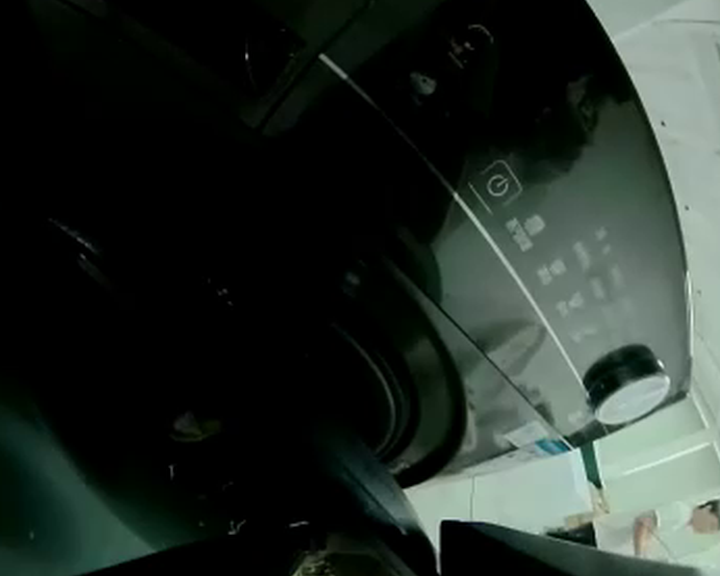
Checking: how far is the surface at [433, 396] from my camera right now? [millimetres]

225 mm

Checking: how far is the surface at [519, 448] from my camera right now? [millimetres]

250 mm

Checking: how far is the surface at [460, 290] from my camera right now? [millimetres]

164 mm

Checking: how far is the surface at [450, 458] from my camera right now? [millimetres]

271 mm

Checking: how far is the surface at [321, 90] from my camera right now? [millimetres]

121 mm

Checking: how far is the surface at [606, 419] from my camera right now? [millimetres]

195 mm

